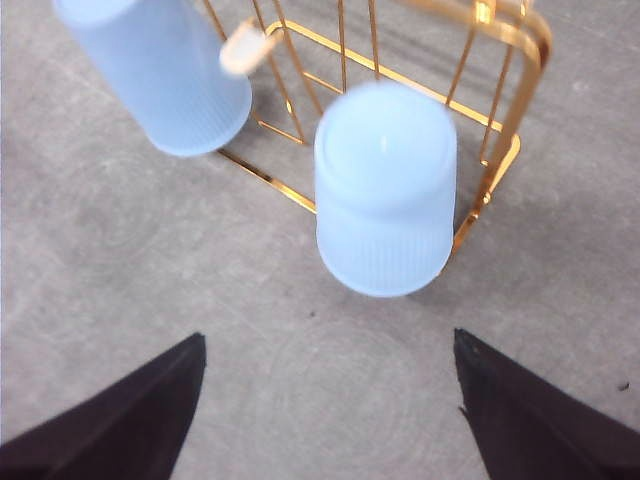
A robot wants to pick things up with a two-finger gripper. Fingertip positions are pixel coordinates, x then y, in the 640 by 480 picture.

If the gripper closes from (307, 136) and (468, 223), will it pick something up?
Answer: Yes

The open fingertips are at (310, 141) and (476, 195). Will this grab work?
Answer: Yes

